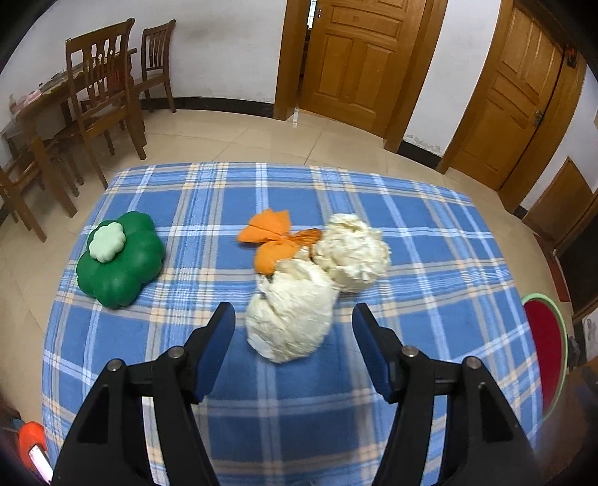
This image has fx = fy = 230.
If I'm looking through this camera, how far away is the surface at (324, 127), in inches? Approximately 63 in.
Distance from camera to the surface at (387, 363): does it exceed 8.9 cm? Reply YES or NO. NO.
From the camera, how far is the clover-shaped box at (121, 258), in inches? 6 in from the camera.
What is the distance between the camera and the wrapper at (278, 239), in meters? Depth: 0.19 m.
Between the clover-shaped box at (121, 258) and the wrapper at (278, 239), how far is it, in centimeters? roughly 13 cm
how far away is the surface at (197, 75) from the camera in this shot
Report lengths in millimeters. Roughly 1383 mm.
